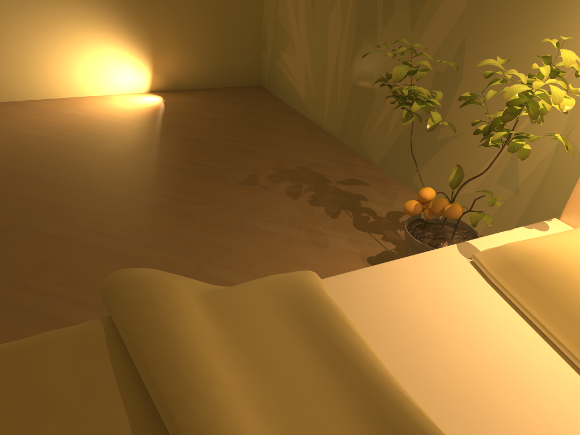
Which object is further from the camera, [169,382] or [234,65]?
[234,65]

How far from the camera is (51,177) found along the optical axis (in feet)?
8.00

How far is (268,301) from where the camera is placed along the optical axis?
112 centimetres

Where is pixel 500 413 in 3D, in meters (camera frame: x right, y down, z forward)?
(0.40, 0.37, 0.96)

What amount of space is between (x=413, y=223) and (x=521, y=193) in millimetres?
515

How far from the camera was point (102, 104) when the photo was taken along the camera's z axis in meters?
3.37

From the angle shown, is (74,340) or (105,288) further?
(105,288)

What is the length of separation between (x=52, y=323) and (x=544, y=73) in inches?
62.3

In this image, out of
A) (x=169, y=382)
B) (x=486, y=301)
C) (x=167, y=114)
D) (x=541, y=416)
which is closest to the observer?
(x=169, y=382)

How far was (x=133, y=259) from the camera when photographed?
1920mm

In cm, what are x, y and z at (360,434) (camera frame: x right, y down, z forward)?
(12, 37, 85)

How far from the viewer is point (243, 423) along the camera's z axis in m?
0.80

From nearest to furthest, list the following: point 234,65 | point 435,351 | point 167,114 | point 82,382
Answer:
point 82,382 → point 435,351 → point 167,114 → point 234,65

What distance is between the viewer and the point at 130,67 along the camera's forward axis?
11.6ft

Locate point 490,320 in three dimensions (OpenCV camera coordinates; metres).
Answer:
(0.47, 0.24, 1.19)

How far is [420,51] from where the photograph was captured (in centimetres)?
238

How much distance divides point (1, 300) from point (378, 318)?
4.17ft

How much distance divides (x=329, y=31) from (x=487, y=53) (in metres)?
1.22

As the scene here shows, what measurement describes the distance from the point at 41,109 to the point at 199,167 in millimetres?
1315

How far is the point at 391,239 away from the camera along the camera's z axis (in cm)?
219

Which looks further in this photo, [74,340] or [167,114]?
[167,114]

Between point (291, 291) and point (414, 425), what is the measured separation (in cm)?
41

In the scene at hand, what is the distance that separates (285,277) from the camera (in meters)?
1.19
